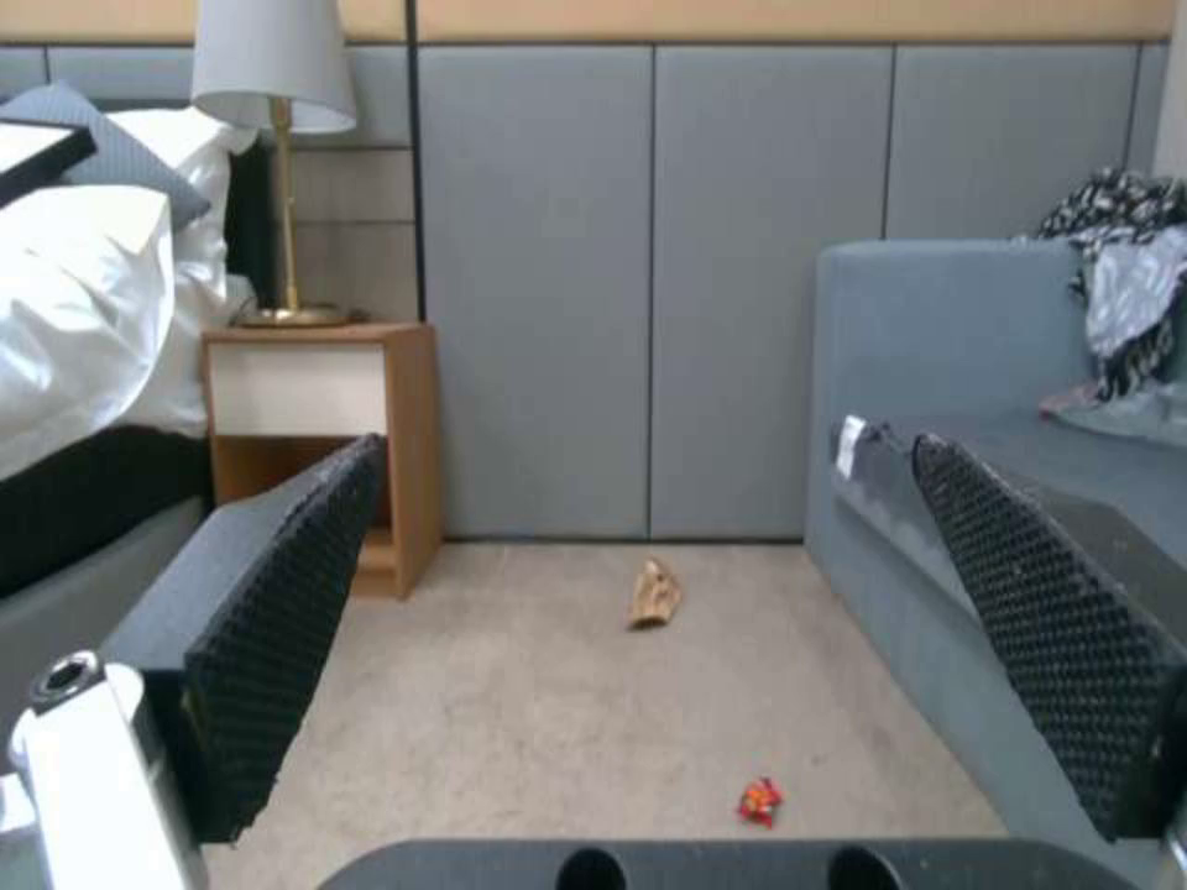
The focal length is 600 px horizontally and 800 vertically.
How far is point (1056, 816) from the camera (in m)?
0.60
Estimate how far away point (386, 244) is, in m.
1.46
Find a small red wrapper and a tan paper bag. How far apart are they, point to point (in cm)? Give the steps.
Small red wrapper: pixel (758, 800), depth ≈ 74.7 cm
Tan paper bag: pixel (654, 593), depth ≈ 125.0 cm
Gap across the image ≈ 12.7 cm
Depth gap = 125.0 - 74.7 = 50.3 cm
Straight-line distance = √(gap across the image² + depth gap²) = √(12.7² + 50.3²) = 51.9 cm
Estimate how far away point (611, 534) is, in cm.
159.3
